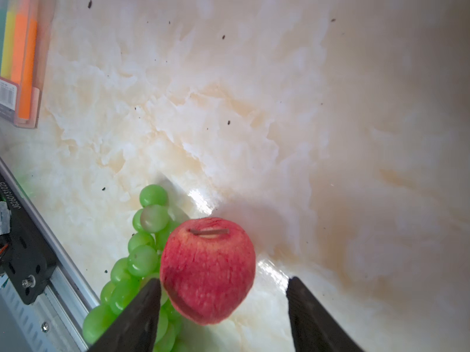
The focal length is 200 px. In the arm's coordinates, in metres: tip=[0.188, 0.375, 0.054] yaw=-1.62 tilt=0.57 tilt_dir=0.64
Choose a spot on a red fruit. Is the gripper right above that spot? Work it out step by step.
Red fruit: at (207, 272)
Where the gripper would land: (219, 288)
Offset right in the image ≈ -0.004 m
Offset up in the image ≈ 0.009 m
Image right, in the arm's axes = (cos(yaw), sin(yaw)) = (cos(-1.62), sin(-1.62)) = (-0.049, -0.999)
Image up, in the arm's axes = (-sin(yaw), cos(yaw)) = (0.999, -0.049)
Move = offset right × image right + offset up × image up = -0.004 × (-0.049, -0.999) + 0.009 × (0.999, -0.049) = (0.009, 0.004) m
Goal = tip + move = (0.188, 0.375) + (0.009, 0.004) = (0.197, 0.379) m
Distance to move = √(0.009² + 0.004²) = 0.010 m
Lined up (within 0.02 m)? 0.010 < 0.02, so yes
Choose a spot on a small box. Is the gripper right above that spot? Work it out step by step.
Small box: at (13, 42)
Where the gripper would land: (219, 288)
Offset right in the image ≈ -0.233 m
Offset up in the image ≈ 0.173 m
Image right, in the arm's axes = (cos(yaw), sin(yaw)) = (cos(-1.62), sin(-1.62)) = (-0.049, -0.999)
Image up, in the arm's axes = (-sin(yaw), cos(yaw)) = (0.999, -0.049)
Move = offset right × image right + offset up × image up = -0.233 × (-0.049, -0.999) + 0.173 × (0.999, -0.049) = (0.184, 0.224) m
Goal = tip + move = (0.188, 0.375) + (0.184, 0.224) = (0.372, 0.599) m
Distance to move = √(0.184² + 0.224²) = 0.290 m
Lined up (within 0.02 m)? 0.290 ≥ 0.02, so no
